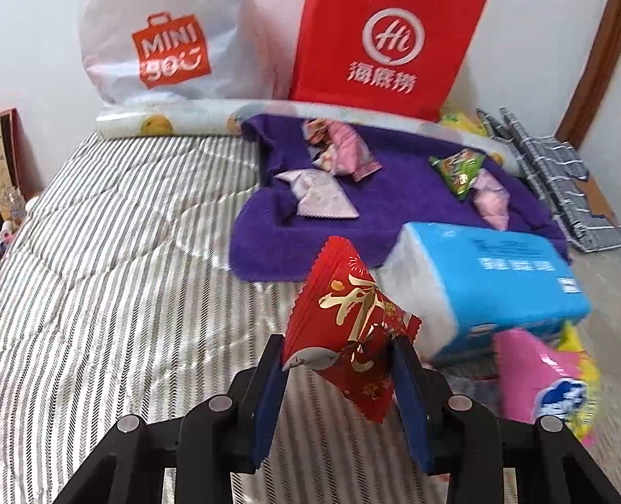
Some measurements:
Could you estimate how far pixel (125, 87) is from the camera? 30.3cm.
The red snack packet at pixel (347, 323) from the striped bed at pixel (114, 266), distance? 18.7cm.
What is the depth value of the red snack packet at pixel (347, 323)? 10.5cm.
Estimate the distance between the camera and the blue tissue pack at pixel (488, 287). 16.4cm.
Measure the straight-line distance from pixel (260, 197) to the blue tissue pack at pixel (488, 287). 16.1cm.
